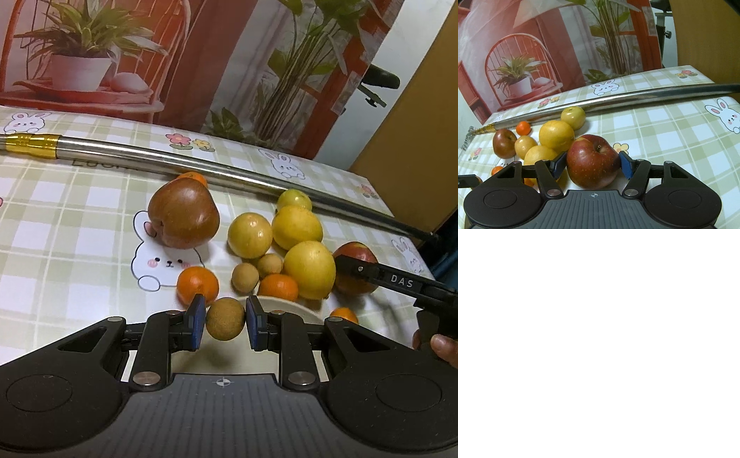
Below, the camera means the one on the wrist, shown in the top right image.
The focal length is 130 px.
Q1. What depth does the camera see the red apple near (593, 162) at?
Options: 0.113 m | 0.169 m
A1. 0.113 m

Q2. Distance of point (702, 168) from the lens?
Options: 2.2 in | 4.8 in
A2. 4.8 in

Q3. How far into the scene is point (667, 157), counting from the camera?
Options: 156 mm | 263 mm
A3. 156 mm

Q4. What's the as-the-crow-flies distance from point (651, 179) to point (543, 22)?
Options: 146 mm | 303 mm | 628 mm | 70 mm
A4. 628 mm

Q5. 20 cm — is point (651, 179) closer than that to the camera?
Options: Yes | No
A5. Yes

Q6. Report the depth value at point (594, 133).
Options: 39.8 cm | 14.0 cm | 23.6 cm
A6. 23.6 cm

